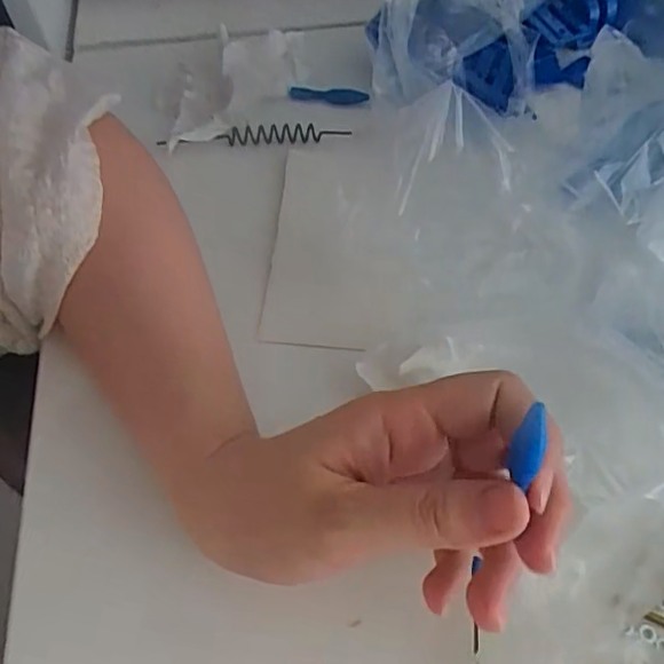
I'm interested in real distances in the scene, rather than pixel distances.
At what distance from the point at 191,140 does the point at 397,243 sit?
6.34 inches

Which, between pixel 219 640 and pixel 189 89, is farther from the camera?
pixel 189 89

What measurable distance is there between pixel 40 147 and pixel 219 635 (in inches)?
8.86

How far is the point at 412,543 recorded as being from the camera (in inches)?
7.75

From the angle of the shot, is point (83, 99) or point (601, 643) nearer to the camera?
point (601, 643)

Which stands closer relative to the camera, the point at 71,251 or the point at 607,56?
the point at 71,251

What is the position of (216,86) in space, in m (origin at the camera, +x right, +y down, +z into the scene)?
(-0.073, -0.155, 0.404)

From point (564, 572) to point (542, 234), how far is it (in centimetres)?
16.7

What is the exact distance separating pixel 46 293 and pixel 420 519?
20.7 cm

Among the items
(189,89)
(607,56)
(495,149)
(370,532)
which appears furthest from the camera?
(189,89)

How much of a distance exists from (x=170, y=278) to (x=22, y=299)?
0.087 meters

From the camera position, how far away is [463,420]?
0.708ft

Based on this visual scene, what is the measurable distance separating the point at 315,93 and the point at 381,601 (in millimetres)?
320

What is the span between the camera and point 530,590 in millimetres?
254

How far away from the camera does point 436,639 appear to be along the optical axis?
0.254m

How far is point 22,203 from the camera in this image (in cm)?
27.4

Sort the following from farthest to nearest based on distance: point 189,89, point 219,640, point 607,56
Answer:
point 189,89
point 607,56
point 219,640

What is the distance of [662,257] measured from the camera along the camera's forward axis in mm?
326

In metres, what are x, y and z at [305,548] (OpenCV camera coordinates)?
(-0.009, 0.071, 0.208)

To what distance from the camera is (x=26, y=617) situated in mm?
282

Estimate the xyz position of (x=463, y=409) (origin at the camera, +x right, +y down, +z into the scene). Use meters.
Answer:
(0.044, 0.026, 0.214)

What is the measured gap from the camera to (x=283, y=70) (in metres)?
0.438

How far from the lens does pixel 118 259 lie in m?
0.281
